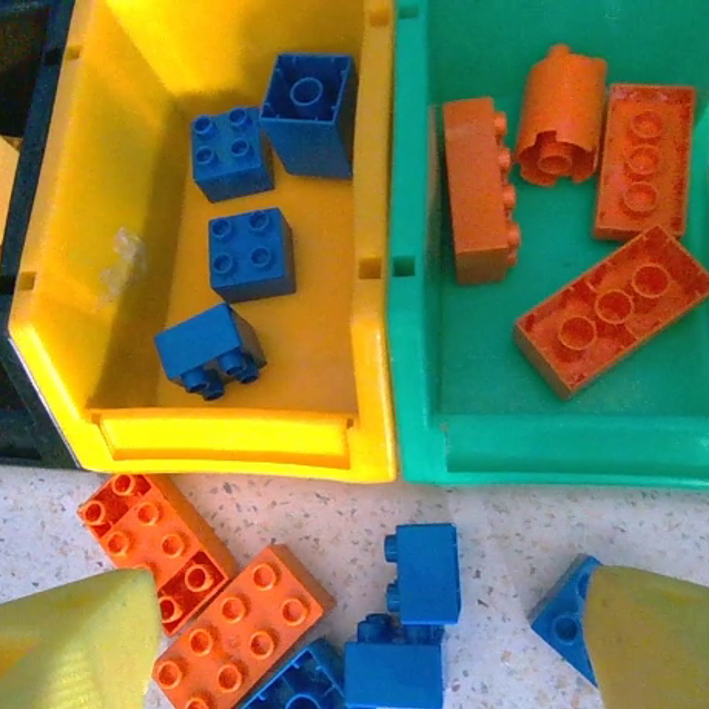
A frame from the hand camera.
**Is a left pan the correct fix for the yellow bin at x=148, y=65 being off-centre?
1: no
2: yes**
2

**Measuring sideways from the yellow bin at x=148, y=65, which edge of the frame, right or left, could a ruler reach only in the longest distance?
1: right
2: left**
1

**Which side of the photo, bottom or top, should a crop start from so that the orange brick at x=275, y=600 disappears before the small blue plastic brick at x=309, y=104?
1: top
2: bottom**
2

